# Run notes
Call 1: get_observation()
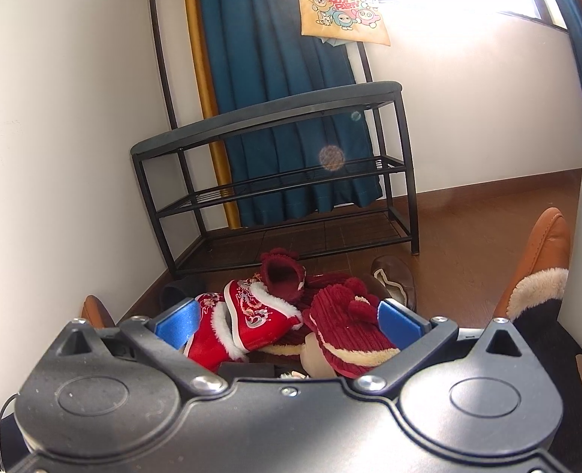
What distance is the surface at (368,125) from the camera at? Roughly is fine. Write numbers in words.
one hundred centimetres

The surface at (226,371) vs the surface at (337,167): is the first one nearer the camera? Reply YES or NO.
YES

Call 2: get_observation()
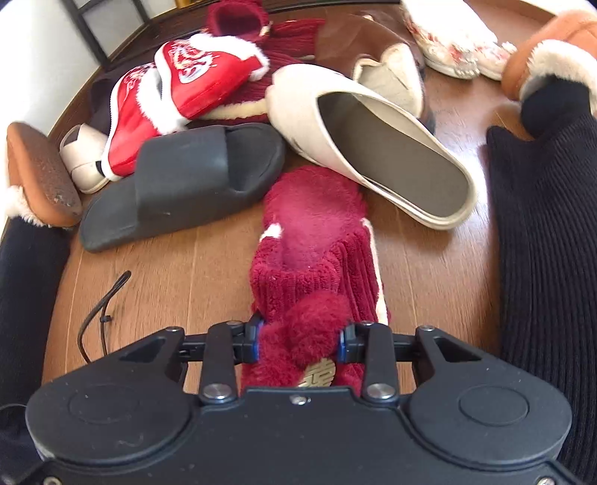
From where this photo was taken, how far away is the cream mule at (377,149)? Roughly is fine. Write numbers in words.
twenty-three centimetres

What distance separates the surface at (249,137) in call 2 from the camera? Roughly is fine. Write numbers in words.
twenty-seven centimetres

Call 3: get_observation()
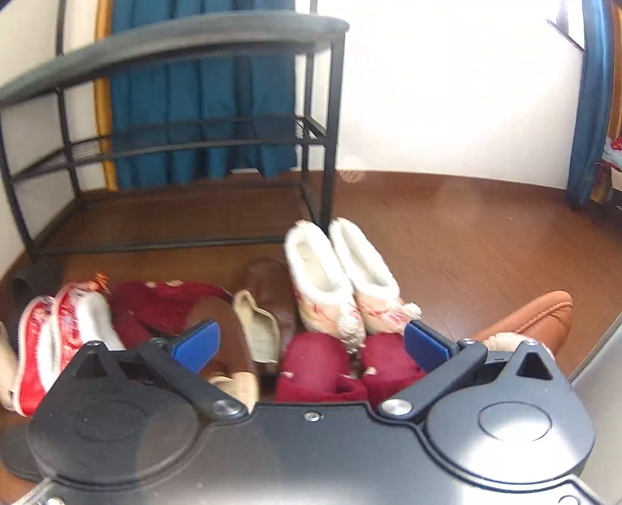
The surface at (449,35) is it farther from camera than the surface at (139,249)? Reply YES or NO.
YES

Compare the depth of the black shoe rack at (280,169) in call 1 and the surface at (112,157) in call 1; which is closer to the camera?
the surface at (112,157) in call 1

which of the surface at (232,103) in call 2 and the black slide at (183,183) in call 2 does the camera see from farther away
the surface at (232,103) in call 2

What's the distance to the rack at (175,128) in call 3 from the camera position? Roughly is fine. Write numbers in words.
sixty-nine centimetres

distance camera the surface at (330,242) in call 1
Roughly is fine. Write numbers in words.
ninety-one centimetres

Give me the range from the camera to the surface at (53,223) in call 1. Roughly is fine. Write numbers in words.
forty-five centimetres

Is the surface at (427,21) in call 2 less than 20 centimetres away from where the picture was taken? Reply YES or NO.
NO

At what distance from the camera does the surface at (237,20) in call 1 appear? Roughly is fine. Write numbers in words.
eighty-one centimetres

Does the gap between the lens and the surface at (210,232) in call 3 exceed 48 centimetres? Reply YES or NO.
YES

